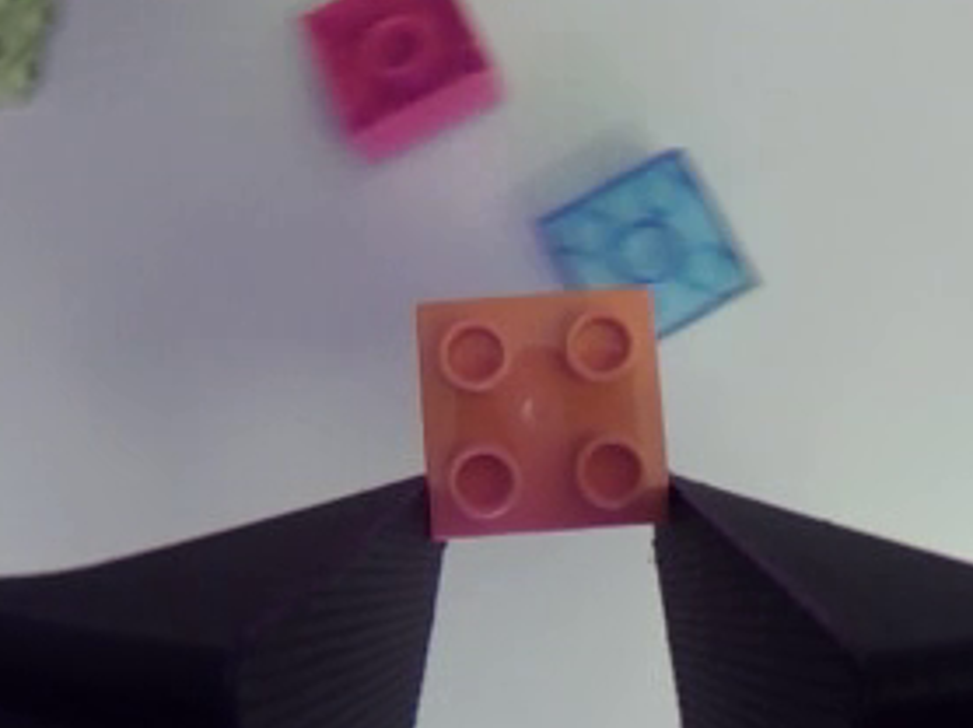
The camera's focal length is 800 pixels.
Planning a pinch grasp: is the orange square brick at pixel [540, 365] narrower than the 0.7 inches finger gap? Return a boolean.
False
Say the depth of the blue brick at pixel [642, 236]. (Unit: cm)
Approximately 15 centimeters
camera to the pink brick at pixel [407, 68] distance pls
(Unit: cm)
Approximately 15 centimeters
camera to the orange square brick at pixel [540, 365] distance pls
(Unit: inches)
Approximately 4 inches
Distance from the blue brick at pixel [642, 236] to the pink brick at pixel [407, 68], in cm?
Approximately 6 centimeters
